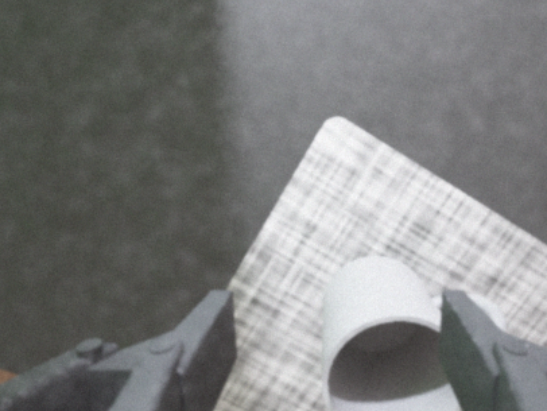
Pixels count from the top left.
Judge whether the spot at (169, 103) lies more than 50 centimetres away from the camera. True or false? False
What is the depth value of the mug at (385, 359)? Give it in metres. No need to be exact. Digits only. 0.27
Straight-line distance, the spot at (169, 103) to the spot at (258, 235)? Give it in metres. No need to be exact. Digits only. 0.11
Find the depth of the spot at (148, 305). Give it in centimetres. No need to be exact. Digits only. 30
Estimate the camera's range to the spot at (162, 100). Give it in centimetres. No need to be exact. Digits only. 27
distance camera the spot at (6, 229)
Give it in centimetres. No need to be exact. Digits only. 30
